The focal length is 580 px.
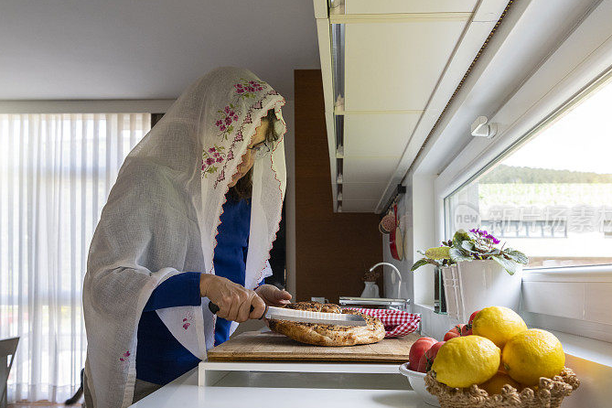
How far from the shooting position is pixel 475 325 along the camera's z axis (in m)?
0.72

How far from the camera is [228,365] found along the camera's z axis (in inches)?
40.6

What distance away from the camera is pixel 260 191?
177cm

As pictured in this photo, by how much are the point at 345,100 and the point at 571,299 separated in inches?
23.5

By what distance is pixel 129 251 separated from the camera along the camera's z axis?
127 centimetres

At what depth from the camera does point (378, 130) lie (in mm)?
1543

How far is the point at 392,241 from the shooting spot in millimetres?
2948

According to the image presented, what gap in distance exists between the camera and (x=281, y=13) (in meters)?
3.28

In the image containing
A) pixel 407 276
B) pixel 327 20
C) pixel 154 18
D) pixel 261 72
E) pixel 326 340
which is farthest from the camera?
pixel 261 72

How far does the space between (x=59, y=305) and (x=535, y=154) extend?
14.3 ft

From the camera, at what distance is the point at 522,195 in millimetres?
1358

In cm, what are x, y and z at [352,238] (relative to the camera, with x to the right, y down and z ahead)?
(32, 23, 390)

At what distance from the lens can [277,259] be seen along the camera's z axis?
4.56 metres

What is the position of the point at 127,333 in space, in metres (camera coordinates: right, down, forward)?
(-0.39, 0.29, 1.26)

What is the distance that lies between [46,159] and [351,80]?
4.38 m

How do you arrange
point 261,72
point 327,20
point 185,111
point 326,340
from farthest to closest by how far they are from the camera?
point 261,72
point 185,111
point 326,340
point 327,20

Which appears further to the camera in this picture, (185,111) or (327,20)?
(185,111)

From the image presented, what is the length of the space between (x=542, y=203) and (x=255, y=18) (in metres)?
2.49

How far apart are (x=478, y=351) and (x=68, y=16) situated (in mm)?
3249

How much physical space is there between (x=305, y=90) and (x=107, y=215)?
2.80 metres

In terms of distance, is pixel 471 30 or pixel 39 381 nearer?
pixel 471 30

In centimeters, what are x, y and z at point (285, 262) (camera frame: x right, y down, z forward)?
(-16, 47, 460)

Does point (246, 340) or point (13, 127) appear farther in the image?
point (13, 127)
